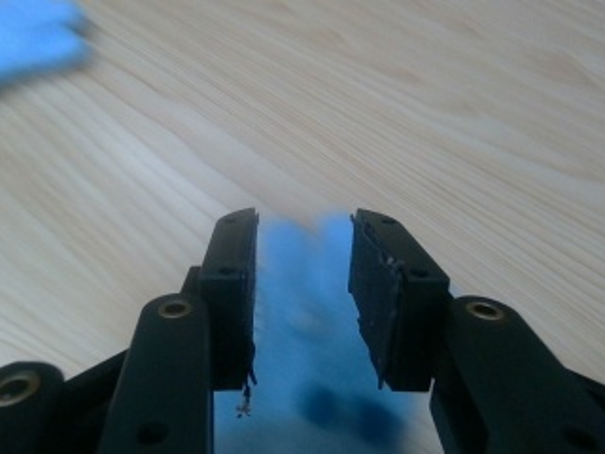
Tell me if the spot at (208, 205) is nearer to the camera than 30cm. Write 1 for yes and 0 for no. 1
Tell me whether the spot at (292, 76) is closer to the camera than the spot at (263, 405). Write 1 for yes and 0 for no. 0
distance from camera to the spot at (343, 303)? Around 15.1cm.
